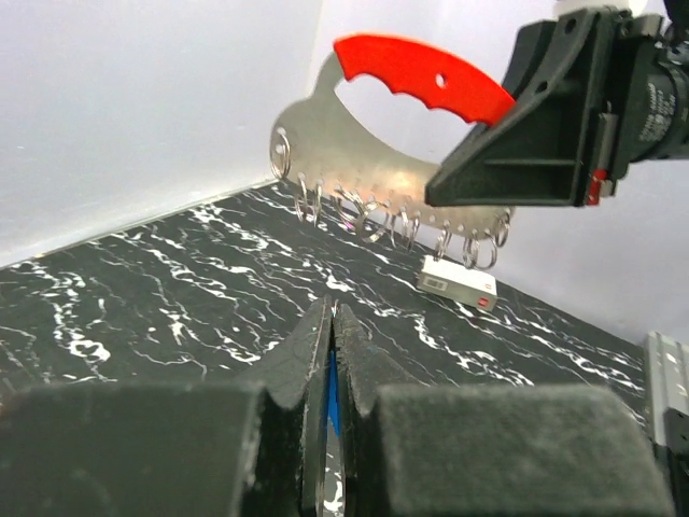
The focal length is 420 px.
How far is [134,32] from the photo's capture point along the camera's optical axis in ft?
1.757

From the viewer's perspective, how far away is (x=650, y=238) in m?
0.632

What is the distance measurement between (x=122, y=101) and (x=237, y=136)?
23.4 cm

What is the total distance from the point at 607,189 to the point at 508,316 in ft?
1.446

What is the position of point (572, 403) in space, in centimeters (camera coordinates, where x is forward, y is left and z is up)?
(3.3, -1.9, -1.1)

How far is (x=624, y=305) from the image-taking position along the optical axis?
683 mm

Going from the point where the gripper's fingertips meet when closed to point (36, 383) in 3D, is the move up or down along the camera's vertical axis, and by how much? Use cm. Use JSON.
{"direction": "down", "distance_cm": 9.2}

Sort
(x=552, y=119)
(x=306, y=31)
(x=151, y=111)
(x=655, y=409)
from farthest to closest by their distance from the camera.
(x=306, y=31)
(x=151, y=111)
(x=655, y=409)
(x=552, y=119)

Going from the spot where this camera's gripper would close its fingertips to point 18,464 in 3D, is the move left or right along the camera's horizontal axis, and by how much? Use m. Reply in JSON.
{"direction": "left", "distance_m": 0.021}

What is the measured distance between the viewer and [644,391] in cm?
55.4

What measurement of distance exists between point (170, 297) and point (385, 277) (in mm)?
314

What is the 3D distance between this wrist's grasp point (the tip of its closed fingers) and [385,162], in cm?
11.0

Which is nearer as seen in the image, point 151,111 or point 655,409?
point 655,409

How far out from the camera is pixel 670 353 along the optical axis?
64.6 cm

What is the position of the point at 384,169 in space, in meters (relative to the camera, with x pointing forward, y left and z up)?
(0.228, -0.026, 0.049)

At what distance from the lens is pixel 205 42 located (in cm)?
63.0

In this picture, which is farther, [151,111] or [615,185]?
[151,111]

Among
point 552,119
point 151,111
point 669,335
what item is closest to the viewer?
point 552,119

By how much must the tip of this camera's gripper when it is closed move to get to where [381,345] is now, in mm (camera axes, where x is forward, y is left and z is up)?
(372, -57, -84)

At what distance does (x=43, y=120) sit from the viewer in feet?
1.610

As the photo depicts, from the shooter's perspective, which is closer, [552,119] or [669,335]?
[552,119]

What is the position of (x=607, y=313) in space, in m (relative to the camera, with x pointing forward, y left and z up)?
(0.700, -0.454, -0.088)

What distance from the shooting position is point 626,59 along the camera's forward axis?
0.700ft

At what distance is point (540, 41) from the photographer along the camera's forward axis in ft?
0.791

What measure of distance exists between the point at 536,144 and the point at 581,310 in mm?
597

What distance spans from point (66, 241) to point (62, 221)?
0.028m

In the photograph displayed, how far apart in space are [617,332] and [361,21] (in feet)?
2.310
